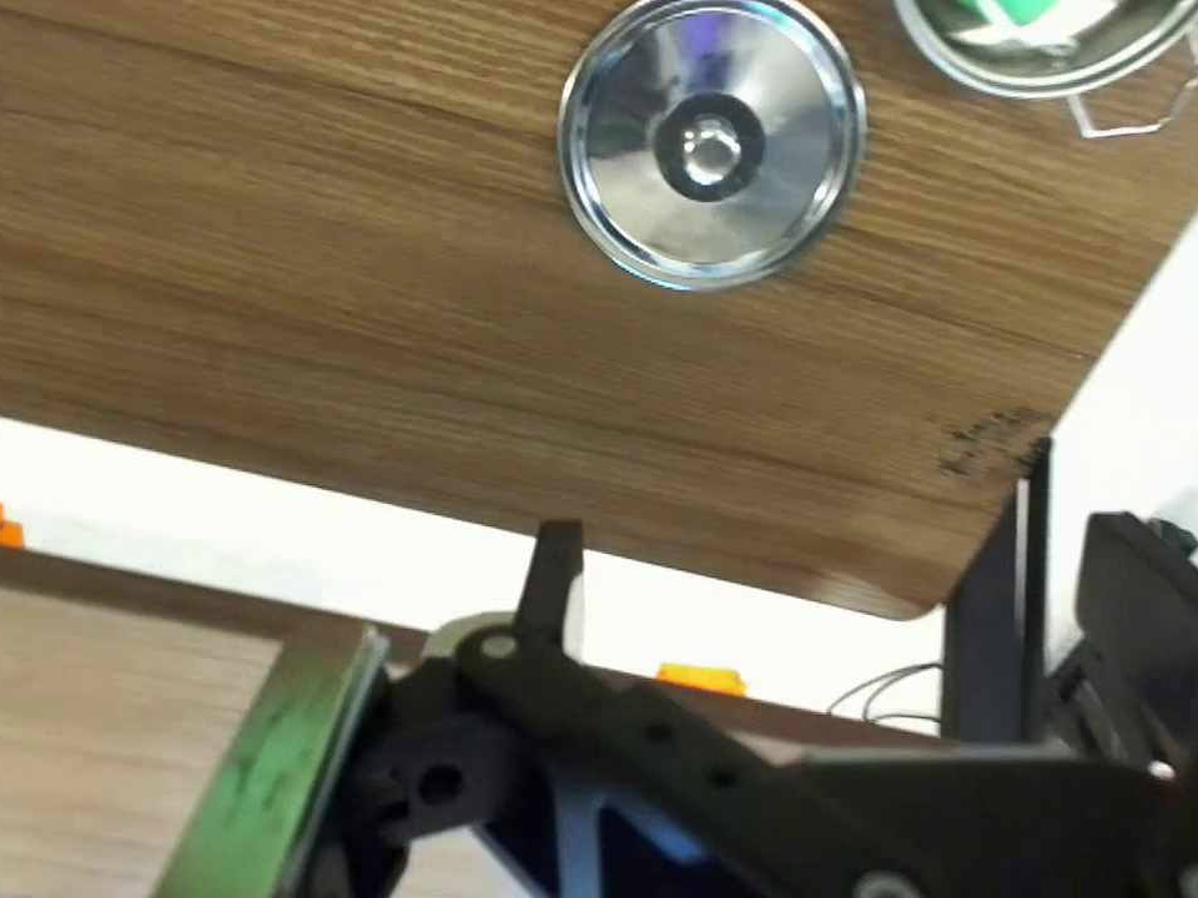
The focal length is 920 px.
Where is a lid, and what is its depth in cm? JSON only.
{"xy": [711, 107], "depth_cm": 28.8}
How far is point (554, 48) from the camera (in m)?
0.279
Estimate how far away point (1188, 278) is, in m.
1.050
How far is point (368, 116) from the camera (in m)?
0.290
